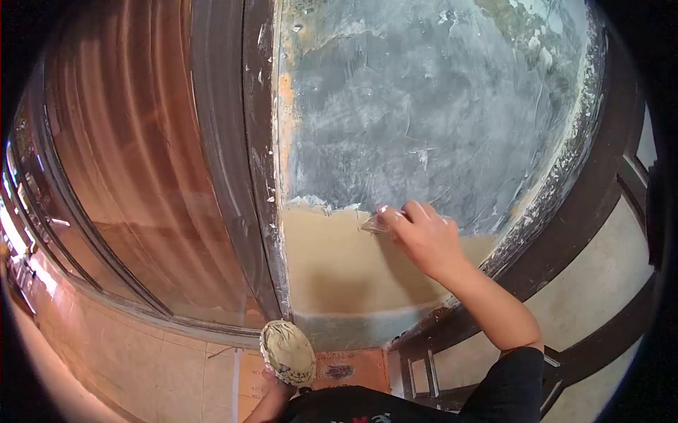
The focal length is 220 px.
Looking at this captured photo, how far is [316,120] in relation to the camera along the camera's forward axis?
0.25m

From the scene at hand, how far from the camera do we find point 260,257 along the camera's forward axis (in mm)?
461

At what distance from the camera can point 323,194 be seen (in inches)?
13.28

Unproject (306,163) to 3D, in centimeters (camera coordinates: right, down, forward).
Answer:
(-3.3, -7.2, 29.6)

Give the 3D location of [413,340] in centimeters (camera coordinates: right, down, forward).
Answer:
(44.7, 67.8, 97.0)

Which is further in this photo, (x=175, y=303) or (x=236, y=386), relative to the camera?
(x=175, y=303)

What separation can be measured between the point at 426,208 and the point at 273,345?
1.218 feet

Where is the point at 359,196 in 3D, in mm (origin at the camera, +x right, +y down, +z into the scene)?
(46, -30, 343)

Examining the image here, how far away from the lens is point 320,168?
0.30 meters

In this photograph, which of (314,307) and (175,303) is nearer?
(314,307)

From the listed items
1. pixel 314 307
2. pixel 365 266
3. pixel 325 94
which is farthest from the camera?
pixel 314 307

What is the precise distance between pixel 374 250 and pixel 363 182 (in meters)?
0.17

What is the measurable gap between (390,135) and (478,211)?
27.5cm

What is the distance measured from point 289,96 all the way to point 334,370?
1495 millimetres

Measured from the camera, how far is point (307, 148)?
0.28 meters

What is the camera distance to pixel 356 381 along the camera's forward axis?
1113 mm

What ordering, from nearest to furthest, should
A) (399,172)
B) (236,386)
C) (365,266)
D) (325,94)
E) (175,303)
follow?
(325,94)
(399,172)
(365,266)
(236,386)
(175,303)

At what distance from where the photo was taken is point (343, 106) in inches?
9.43

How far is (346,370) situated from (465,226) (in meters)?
1.26

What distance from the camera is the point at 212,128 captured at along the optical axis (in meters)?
0.25

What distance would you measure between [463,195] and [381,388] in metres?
1.36

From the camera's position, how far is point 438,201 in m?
0.36

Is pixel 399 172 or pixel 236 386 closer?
pixel 399 172
